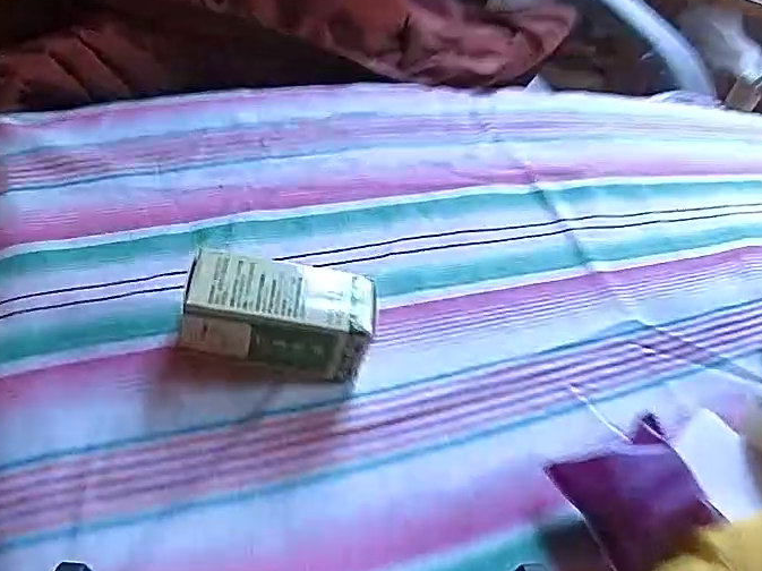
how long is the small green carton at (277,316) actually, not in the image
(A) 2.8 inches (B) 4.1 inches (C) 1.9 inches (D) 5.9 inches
A
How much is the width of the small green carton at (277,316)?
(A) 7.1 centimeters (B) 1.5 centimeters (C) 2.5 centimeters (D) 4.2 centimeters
D
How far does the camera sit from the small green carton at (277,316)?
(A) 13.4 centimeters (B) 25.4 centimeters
B
